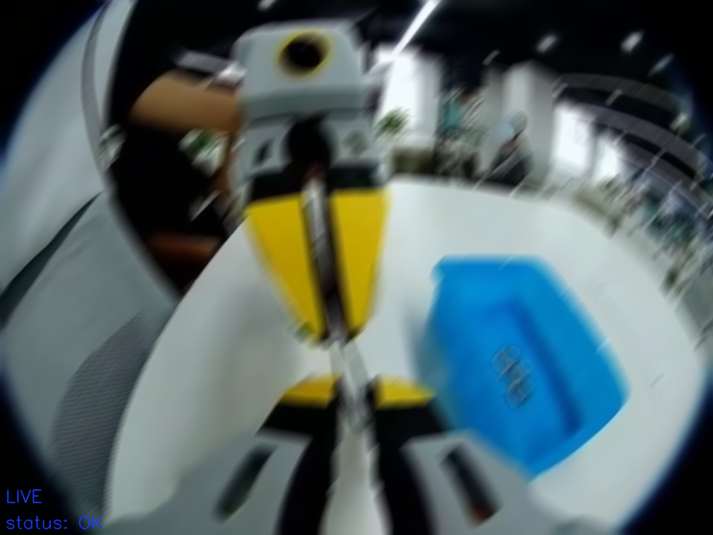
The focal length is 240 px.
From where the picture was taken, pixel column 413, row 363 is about 0.16 m away.
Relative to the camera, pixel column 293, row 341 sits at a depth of 0.18 m.
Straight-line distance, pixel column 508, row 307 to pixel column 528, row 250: 0.18 m.
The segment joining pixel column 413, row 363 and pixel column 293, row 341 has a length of 0.10 m.
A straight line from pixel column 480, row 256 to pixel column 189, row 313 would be 0.36 m long.
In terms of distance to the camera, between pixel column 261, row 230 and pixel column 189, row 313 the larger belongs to pixel column 189, row 313.
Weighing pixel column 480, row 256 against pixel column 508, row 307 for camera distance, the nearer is pixel column 508, row 307.
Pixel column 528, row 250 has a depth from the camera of 0.31 m.
